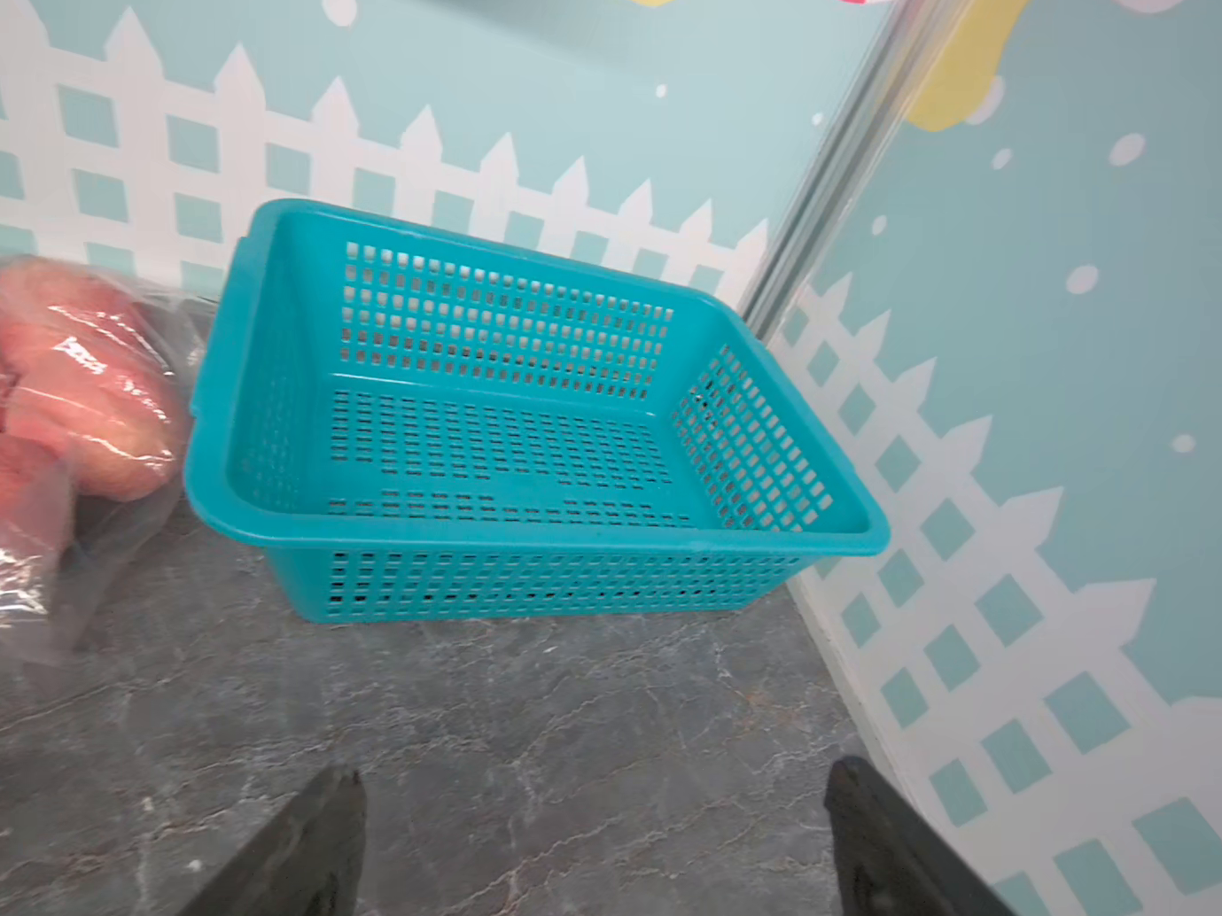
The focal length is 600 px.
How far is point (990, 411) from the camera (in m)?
0.389
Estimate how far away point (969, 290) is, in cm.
41.3
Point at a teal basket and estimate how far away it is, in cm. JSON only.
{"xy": [494, 429], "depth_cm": 45.7}
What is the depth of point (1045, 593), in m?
0.346
